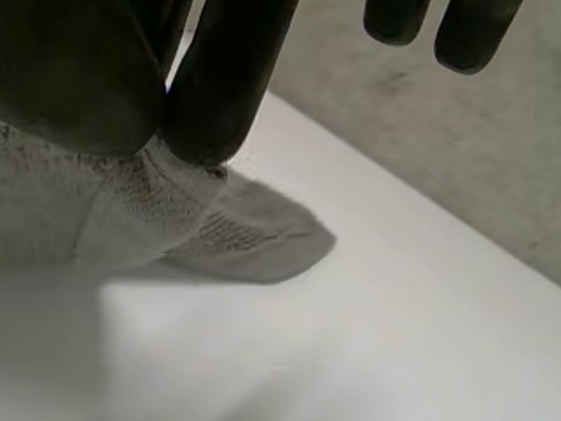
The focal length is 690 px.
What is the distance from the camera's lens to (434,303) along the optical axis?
49.7 cm

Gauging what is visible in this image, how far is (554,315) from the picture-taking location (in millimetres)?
574

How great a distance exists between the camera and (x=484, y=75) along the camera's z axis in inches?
24.93

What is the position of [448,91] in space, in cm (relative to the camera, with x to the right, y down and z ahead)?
(15.0, -10.7, 64.8)

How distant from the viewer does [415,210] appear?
621 mm

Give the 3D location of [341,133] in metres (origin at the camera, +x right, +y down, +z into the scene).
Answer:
(0.059, -0.076, 0.694)

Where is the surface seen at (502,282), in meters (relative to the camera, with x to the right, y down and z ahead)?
(0.177, 0.058, 0.582)

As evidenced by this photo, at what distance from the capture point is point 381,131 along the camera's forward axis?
0.68 metres

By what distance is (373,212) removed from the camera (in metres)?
0.57

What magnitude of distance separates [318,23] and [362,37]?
0.154ft

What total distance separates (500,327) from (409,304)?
0.08 meters

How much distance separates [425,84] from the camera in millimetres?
654

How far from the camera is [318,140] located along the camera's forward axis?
65.6 cm

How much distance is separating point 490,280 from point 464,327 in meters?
0.10

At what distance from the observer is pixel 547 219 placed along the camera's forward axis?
2.077ft

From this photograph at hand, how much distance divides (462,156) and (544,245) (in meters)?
0.10
